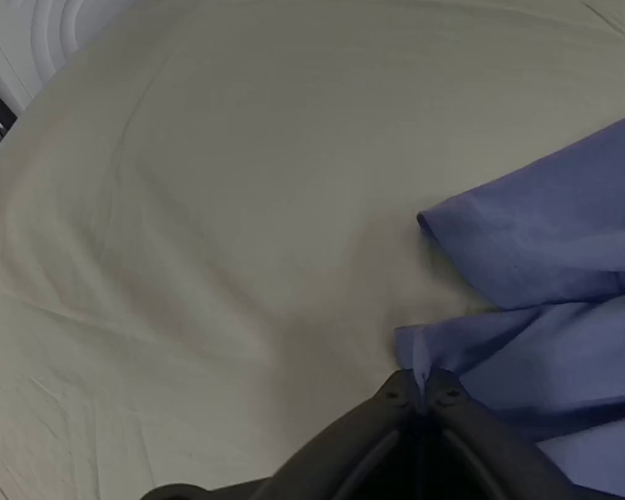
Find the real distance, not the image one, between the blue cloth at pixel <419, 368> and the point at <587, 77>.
Roughly 8.7 inches in a straight line.
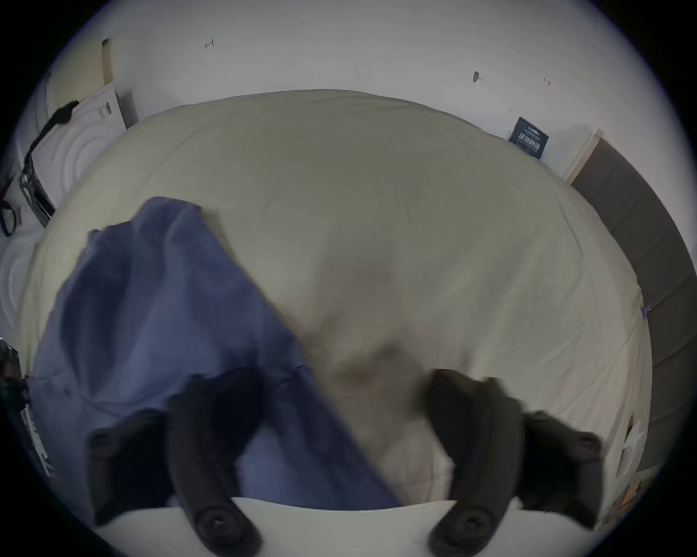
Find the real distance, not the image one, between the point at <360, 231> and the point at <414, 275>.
Roughly 1.9 inches in a straight line.
